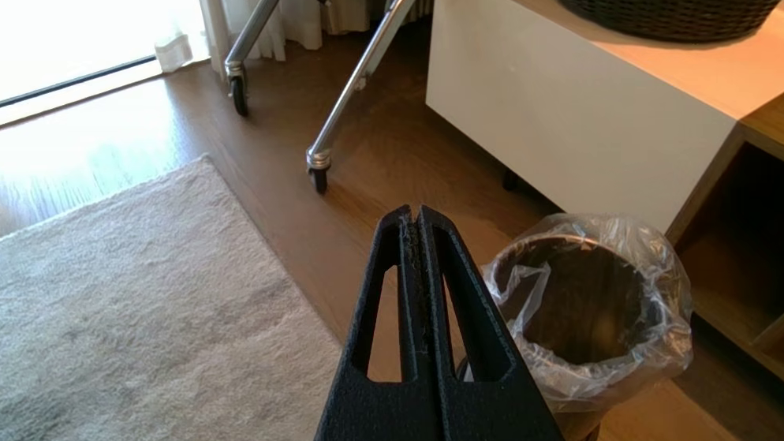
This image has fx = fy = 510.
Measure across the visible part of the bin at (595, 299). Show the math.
Real size ≈ 24.0 cm
Edges: (551, 215), (643, 390)
Size in the image = √((643 - 551)² + (390 - 215)²) = 198 px
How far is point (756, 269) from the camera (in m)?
0.828
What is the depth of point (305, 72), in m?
1.492
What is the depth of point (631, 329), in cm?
61.6
